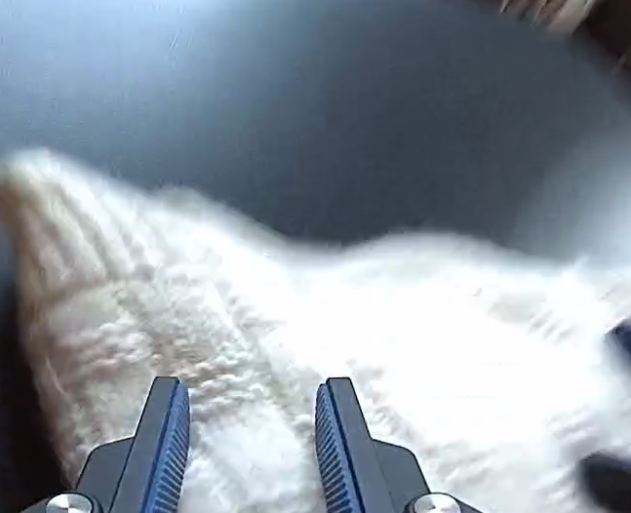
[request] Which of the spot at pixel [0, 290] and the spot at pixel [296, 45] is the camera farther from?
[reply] The spot at pixel [296, 45].
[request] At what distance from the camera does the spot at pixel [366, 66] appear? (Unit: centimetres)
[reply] Around 34.2 cm.
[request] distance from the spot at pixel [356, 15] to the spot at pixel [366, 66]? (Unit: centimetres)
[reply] Around 5.8 cm.
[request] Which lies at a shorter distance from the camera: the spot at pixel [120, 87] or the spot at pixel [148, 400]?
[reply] The spot at pixel [148, 400].
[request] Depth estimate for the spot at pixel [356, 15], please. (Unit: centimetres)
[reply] Around 37.4 cm.
